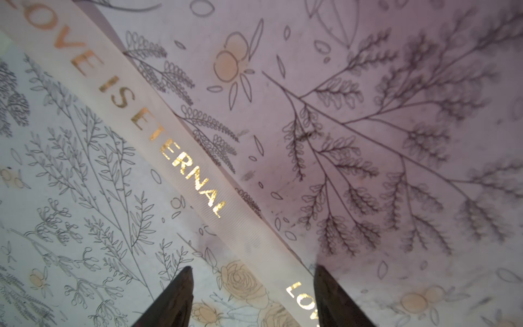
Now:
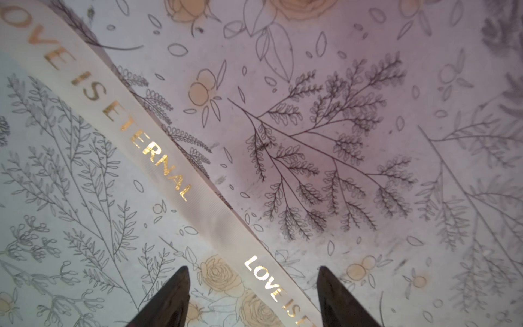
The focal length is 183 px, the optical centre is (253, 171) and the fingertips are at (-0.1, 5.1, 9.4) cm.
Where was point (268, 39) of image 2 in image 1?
out of view
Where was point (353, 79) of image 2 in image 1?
[450, 40]
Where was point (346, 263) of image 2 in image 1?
[402, 290]
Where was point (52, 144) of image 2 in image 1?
[69, 125]
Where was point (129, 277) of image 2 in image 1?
[147, 271]
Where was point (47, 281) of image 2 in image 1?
[72, 264]
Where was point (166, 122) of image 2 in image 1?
[186, 103]
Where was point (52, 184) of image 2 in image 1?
[71, 169]
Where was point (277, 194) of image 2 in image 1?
[318, 197]
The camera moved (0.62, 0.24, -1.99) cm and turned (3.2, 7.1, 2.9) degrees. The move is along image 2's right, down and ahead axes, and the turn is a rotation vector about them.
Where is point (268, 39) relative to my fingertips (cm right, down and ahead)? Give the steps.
Match in image 1: out of view, so can't triangulate
Depth by eye: about 8.9 cm
Right of the camera: about 0.7 cm
Down from the camera: about -6.0 cm
Offset = (right, down, depth) - fingertips = (0.7, -6.0, 8.9) - (-0.1, 5.1, 9.4) = (0.8, -11.1, -0.5) cm
Between the fingers? no
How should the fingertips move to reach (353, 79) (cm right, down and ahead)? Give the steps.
Match in image 1: (450, 40)
Lens distortion: small
With the camera's turn undone = (450, 40) rotated by (-3.2, -7.1, -2.9) degrees = (396, 60)
Disparity in x = 396 - 353 = 43 px
Pixels from centre = 396 - 253 = 143 px
Depth = (focal length * move right - pixels from centre * move ahead) / disparity = (183 * 0.62 - 143 * (-1.99)) / 43 = (113.46 - (-284.57)) / 43 = 398.03 / 43 = 9.3 cm
Right of the camera: about 5.1 cm
Down from the camera: about -4.4 cm
Offset = (right, down, depth) - fingertips = (5.1, -4.4, 9.3) - (-0.1, 5.1, 9.4) = (5.2, -9.5, -0.1) cm
Between the fingers? no
